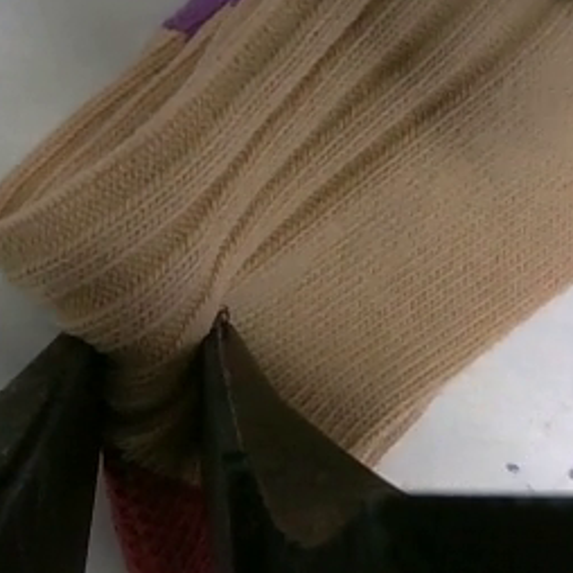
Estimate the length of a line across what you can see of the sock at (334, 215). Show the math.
Physical span ≈ 8.3 cm
Edges: (149, 45), (481, 349)
Span in the image = √((481 − 149)² + (349 − 45)²) = 450 px
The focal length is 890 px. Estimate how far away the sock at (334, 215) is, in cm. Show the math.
Distance from the camera = focal length × physical span / span in the image = 890 × 8.3 / 450 = 16.4 cm
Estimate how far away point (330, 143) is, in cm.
15.6
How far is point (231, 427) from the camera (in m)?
0.100
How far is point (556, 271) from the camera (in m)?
0.167
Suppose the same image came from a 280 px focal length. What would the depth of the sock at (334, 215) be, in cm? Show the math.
Distance from the camera = focal length × physical span / span in the image = 280 × 8.3 / 450 = 5.2 cm
